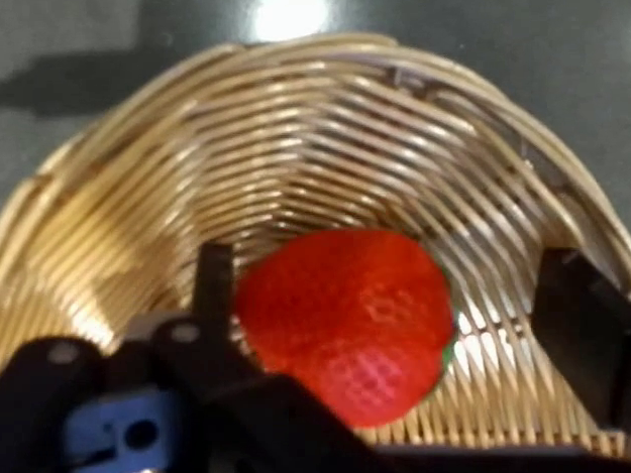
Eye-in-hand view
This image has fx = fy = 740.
Out of the red strawberry at pixel [347, 318] and the surface at [169, 318], which is closer in? Tell me briefly.
The surface at [169, 318] is nearer the lens.
Out of the surface at [29, 202] and the surface at [352, 239], which is closer in? Tell me briefly.
The surface at [29, 202] is nearer the lens.
Out of the surface at [285, 49] and the surface at [130, 298], which is closer in? Tell me briefly.
The surface at [285, 49] is nearer the lens.
Out of the oval wicker basket at pixel [307, 136] and the surface at [107, 175], which is closer in? Tell me briefly.
The surface at [107, 175] is nearer the lens.
what depth is the surface at [131, 189] at
Use mm. Tell me briefly.
148 mm from the camera.
What's the 3D distance the surface at [169, 318] to the oval wicker basket at pixel [307, 136]? Use mm. Tell me briefly.
Around 58 mm.
